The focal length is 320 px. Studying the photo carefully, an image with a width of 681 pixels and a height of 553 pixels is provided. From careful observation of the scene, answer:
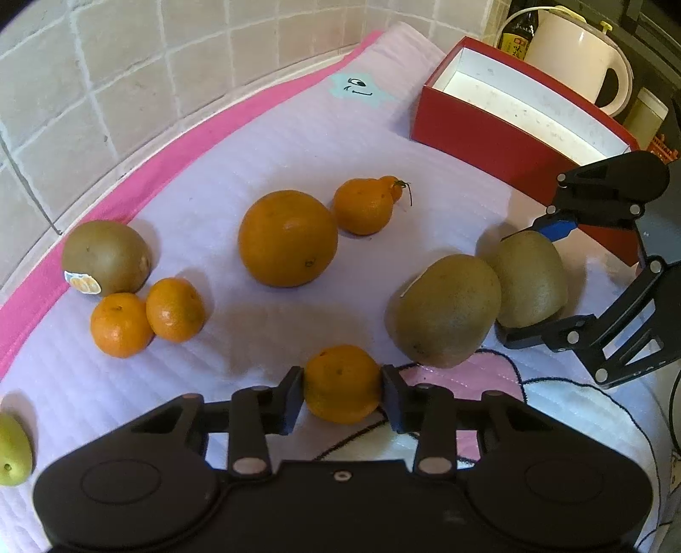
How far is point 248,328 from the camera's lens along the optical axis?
17.4 centimetres

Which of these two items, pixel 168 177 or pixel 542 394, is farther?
pixel 168 177

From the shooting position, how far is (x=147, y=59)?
6.49 inches

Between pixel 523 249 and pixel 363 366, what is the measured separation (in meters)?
0.12

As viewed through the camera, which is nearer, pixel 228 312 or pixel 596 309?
pixel 228 312

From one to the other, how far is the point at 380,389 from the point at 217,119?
0.27 m

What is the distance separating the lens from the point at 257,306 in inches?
7.15

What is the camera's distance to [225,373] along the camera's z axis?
15.9cm

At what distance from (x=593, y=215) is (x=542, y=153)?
0.12 m

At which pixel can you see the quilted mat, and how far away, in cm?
[264, 141], 25.4 cm

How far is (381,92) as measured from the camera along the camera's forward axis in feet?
1.06

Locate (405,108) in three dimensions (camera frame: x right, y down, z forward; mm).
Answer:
(75, -222, 321)

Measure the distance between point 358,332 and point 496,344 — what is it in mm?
88

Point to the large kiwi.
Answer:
(445, 311)

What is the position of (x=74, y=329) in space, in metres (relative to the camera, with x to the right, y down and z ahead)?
(-0.179, 0.021, 0.156)

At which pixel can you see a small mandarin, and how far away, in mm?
[341,383], 136 mm

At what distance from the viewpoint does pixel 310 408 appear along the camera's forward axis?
5.61 inches

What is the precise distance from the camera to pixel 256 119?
0.874 feet

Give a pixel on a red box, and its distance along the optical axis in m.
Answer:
[480, 127], 0.240 m

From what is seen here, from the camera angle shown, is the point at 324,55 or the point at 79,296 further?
the point at 324,55

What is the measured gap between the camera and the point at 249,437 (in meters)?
0.07
